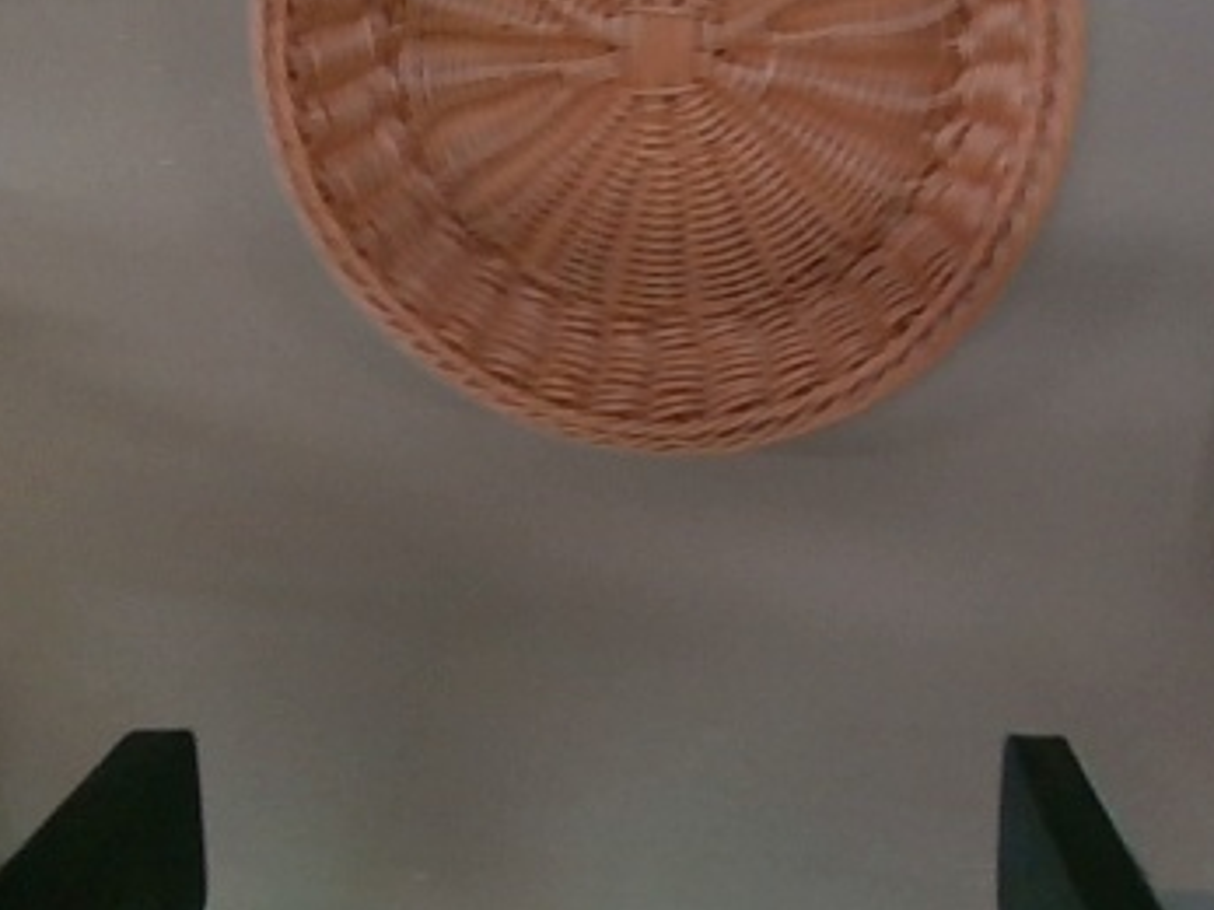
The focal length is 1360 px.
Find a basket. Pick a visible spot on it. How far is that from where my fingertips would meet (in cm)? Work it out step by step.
Where the fingertips would meet: pixel (612, 754), depth: about 16.3 cm
Basket: pixel (669, 36), depth: about 51.1 cm
Ahead = object depth - fingertip depth = 51.1 - 16.3 = 34.8 cm
Right of the fingertips: about -0.4 cm
Down from the fingertips: about -15.9 cm
Straight-line distance = sqrt(ahead^2 + right^2 + down^2) = sqrt(34.8^2 + (-0.4)^2 + (-15.9)^2) = 38.3 cm
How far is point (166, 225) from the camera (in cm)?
57.5
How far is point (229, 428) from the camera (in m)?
0.60
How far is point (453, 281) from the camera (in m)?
0.54
